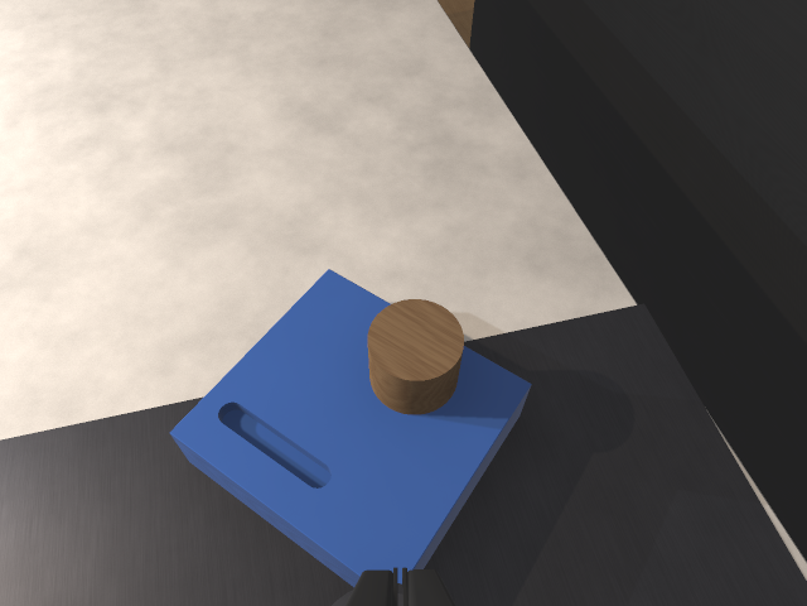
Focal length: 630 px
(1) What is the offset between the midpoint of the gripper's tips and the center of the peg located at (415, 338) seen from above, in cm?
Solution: 15.2 centimeters
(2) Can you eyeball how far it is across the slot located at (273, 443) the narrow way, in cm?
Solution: 1.4 centimeters
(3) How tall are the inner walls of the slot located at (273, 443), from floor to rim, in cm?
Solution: 1.0 centimeters
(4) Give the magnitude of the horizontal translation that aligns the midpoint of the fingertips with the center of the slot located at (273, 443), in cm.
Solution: 12.8 centimeters
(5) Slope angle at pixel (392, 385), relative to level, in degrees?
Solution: 90 deg
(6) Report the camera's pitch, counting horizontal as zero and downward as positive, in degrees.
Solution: 54 deg
